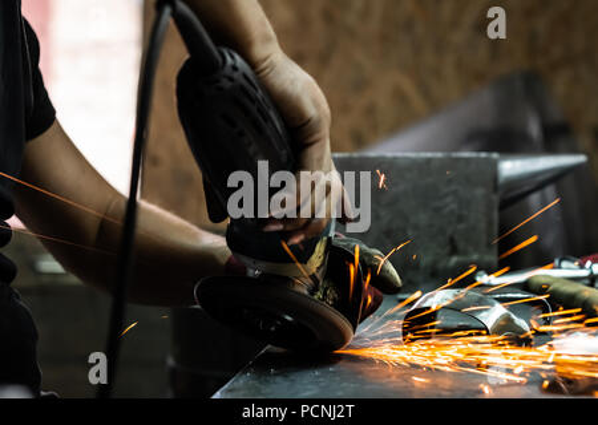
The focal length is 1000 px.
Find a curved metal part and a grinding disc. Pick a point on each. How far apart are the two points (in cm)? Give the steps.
Curved metal part: pixel (469, 310), depth ≈ 82.2 cm
Grinding disc: pixel (274, 314), depth ≈ 77.3 cm
Offset across the image ≈ 15.9 cm
Depth offset = 82.2 - 77.3 = 4.9 cm
Distance = √(offset across the image² + depth offset²) = √(15.9² + 4.9²) = 16.6 cm
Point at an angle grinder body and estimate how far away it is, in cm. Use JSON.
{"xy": [270, 266], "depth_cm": 78.7}
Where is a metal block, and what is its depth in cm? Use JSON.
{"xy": [431, 211], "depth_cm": 118.1}
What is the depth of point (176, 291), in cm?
96.4
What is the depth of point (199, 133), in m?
0.71
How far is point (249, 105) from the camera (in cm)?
71.1
